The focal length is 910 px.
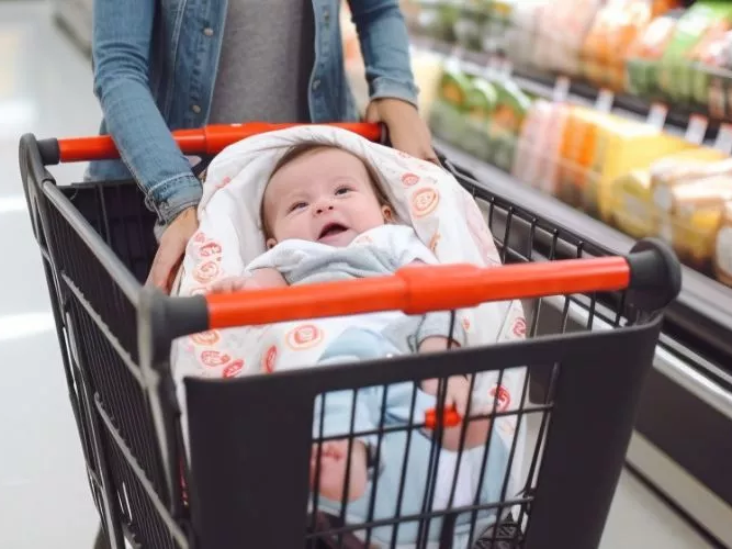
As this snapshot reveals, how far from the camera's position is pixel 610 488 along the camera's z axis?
3.32ft

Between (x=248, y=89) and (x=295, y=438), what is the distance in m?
1.06

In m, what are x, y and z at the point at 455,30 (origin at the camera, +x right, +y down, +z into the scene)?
(0.35, -0.94, 3.53)

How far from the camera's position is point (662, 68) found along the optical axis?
8.22ft

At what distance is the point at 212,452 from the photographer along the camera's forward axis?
0.79m

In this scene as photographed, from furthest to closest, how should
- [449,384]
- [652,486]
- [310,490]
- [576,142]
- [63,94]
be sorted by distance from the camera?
[63,94]
[576,142]
[652,486]
[449,384]
[310,490]

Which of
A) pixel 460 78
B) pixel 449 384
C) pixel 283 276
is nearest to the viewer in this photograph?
pixel 449 384

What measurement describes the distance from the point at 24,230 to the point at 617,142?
2.35 metres

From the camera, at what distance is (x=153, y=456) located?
3.11ft

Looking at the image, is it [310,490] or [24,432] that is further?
[24,432]

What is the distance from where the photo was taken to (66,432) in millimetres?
2300

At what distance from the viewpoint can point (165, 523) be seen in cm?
101

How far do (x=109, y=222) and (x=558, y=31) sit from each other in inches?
75.2

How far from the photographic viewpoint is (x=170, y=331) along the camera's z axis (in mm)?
762

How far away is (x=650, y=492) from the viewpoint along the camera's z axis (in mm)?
2188

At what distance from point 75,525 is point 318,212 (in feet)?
3.33

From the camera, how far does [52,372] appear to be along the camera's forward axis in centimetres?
258

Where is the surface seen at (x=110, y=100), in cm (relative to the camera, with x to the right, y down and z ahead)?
(-40, -28, 143)

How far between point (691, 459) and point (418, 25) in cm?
232

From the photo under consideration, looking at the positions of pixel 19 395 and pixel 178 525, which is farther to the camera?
pixel 19 395

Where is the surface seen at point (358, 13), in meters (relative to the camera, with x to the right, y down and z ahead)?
(-0.02, -0.51, 1.79)

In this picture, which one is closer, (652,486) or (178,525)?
(178,525)

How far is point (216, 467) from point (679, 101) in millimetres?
2050
